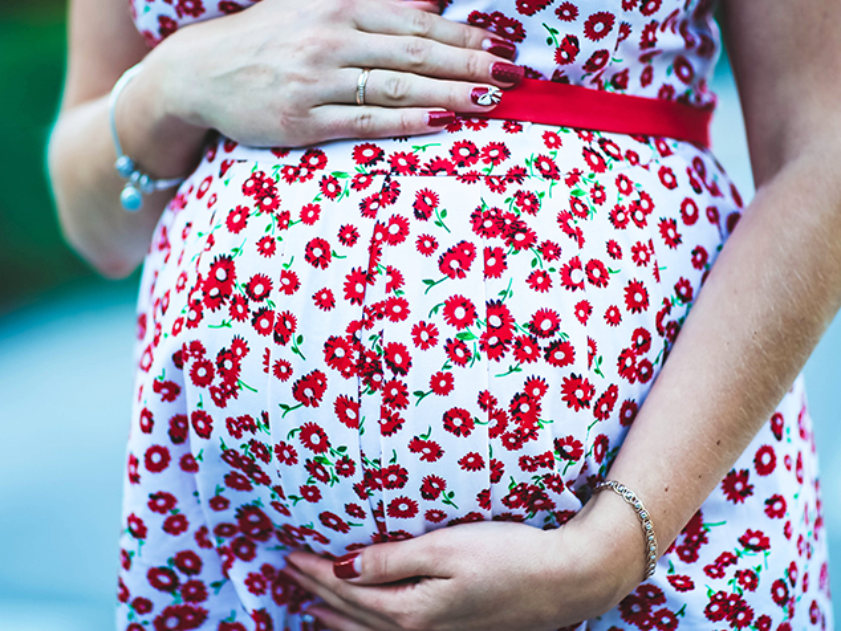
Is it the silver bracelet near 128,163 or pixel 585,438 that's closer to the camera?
Pixel 585,438 is the nearer one.
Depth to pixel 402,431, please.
Roughly 47.9 centimetres from the viewpoint.
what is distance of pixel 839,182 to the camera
The camera is 50.2 centimetres from pixel 839,182.
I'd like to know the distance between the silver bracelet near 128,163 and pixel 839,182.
Around 31.5 centimetres.
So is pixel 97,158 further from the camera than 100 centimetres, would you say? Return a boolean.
false
